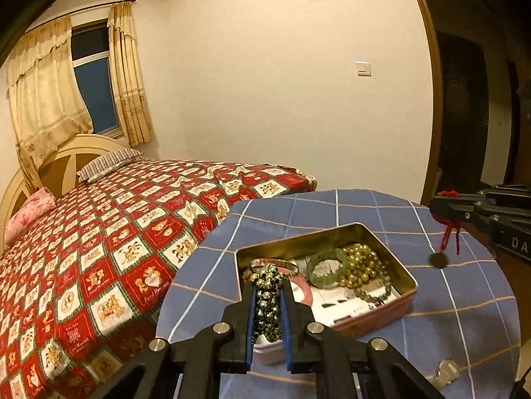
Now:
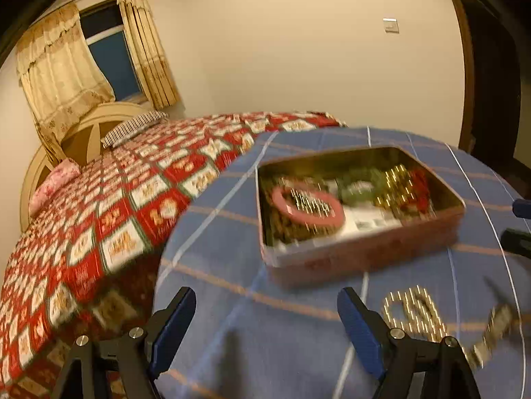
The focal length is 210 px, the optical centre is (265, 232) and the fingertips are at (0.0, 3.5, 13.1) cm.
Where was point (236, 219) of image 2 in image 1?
[220, 298]
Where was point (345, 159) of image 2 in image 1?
[314, 238]
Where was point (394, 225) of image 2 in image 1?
[354, 308]
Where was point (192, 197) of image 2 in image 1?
[174, 267]
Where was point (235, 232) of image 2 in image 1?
[220, 312]
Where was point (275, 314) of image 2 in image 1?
[259, 382]
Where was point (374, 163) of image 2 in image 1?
[340, 238]
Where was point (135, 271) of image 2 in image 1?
[124, 334]
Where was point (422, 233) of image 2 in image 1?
[379, 314]
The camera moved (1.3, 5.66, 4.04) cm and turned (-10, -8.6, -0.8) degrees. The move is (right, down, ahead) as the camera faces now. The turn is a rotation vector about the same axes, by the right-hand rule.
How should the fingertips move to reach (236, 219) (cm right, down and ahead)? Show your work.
Same point in image 1: (220, 298)
Lens distortion: too large to triangulate
Estimated depth ≈ 24.7 cm
Right of the camera = (x - centre x) * depth / focal length = (236 - 265) * 24.7 / 210 = -3.4 cm
Down from the camera = (y - centre y) * depth / focal length = (219 - 232) * 24.7 / 210 = -1.5 cm
Offset = (right, down, depth) - fingertips = (-3.4, -1.5, 24.7) - (0.0, 3.5, 13.1) = (-3.4, -5.0, 11.6) cm
Between the fingers? no
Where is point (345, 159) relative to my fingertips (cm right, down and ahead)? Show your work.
Same point in image 1: (314, 238)
Lens distortion: too large to triangulate
Estimated depth ≈ 25.2 cm
Right of the camera ≈ 10.6 cm
Down from the camera ≈ -9.7 cm
Offset = (right, down, depth) - fingertips = (10.6, -9.7, 25.2) - (0.0, 3.5, 13.1) = (10.6, -13.2, 12.1) cm
Between the fingers? no
